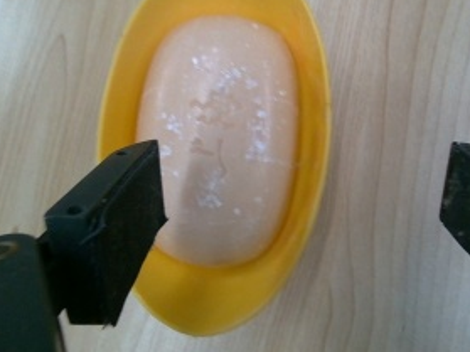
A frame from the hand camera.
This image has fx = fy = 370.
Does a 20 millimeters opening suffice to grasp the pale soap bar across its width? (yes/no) No.
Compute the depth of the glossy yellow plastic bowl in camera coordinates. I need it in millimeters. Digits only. 122
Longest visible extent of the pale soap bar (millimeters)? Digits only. 88
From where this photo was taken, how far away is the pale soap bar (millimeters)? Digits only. 126
